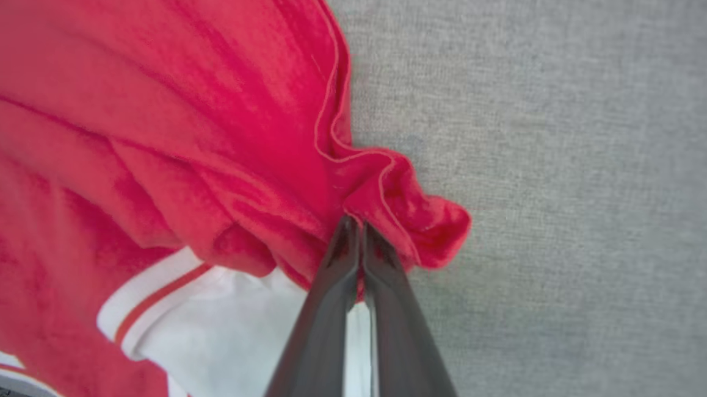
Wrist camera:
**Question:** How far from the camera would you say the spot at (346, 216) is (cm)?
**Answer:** 10.0 centimetres

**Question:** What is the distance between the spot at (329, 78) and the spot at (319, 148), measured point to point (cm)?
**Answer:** 2.4 centimetres

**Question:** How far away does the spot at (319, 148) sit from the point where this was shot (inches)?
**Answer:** 4.0 inches

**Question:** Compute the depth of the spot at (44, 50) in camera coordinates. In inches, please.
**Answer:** 4.0 inches

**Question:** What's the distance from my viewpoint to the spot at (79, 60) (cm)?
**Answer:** 10.2 centimetres

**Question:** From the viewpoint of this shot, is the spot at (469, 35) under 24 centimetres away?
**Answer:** Yes

